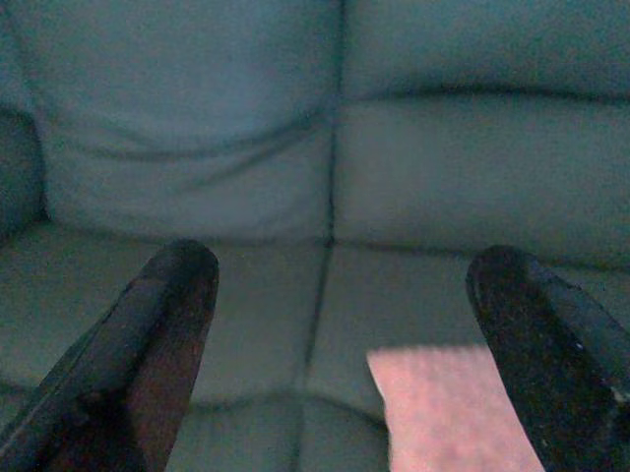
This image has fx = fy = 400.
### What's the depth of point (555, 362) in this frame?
about 67 millimetres

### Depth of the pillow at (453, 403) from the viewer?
about 368 millimetres

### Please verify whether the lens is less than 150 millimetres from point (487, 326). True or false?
true

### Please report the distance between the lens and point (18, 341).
about 490 millimetres

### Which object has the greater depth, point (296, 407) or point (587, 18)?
point (587, 18)

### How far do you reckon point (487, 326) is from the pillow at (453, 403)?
about 318 millimetres

